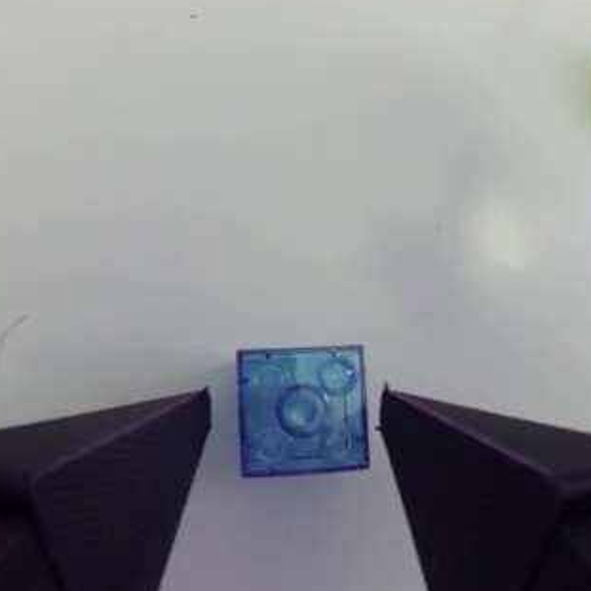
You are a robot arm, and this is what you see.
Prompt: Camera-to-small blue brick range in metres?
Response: Around 0.11m

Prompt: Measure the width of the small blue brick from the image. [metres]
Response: Around 0.03m

